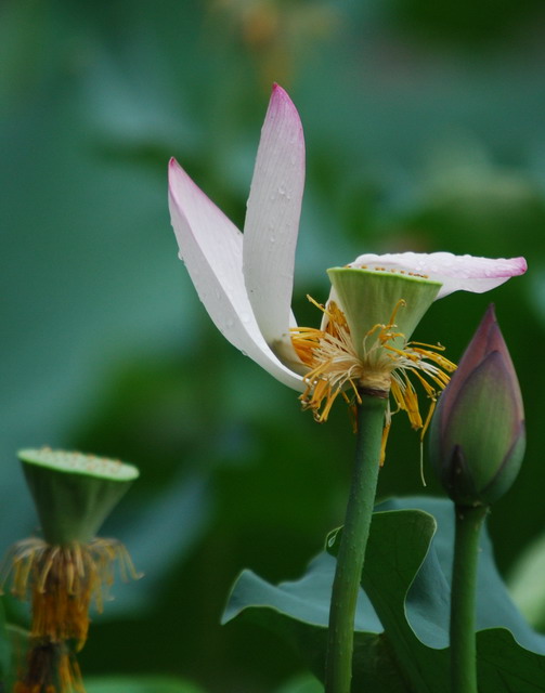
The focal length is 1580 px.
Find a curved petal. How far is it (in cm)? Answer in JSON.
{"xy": [275, 217], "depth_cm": 61.1}
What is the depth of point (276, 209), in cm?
61.0
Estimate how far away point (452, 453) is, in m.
0.580
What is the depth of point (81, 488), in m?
0.710
